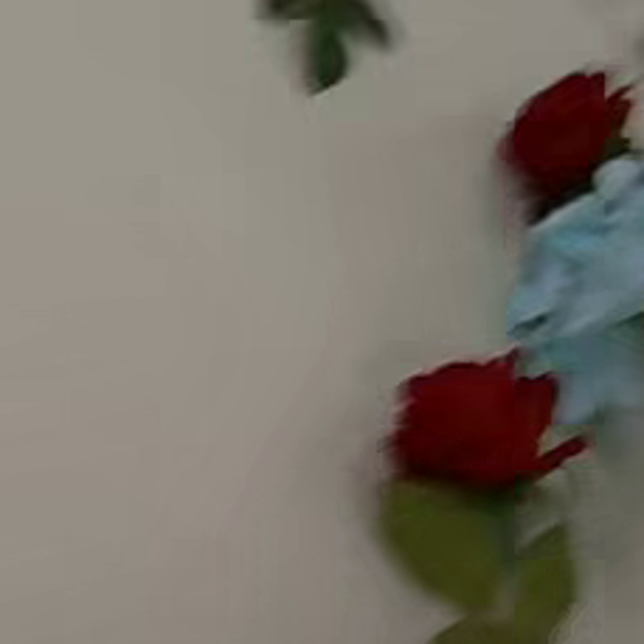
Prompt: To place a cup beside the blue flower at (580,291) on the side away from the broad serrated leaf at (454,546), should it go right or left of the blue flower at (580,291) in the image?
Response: Right.

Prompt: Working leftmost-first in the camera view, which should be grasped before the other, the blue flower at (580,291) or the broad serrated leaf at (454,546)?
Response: The broad serrated leaf.

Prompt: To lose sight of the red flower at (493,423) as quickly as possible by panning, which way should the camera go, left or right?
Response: Left.

